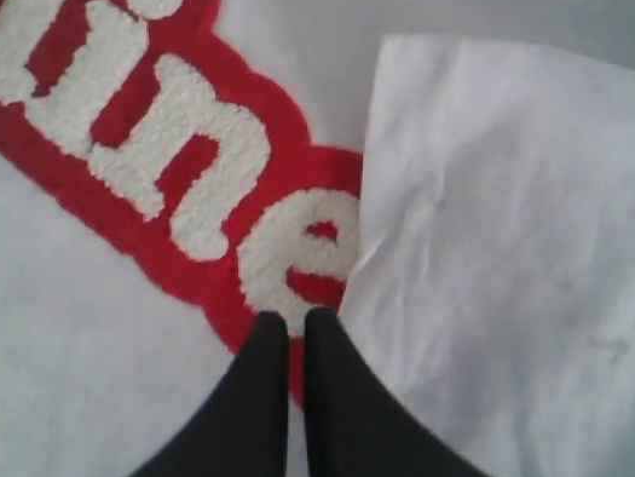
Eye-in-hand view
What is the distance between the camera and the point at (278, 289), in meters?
0.175 m
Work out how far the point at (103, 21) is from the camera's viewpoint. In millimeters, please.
168 mm
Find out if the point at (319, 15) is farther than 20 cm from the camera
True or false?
false
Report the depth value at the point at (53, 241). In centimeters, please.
17.9 cm
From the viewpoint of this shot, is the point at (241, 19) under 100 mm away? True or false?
false
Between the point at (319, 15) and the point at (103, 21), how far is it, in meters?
0.063 m
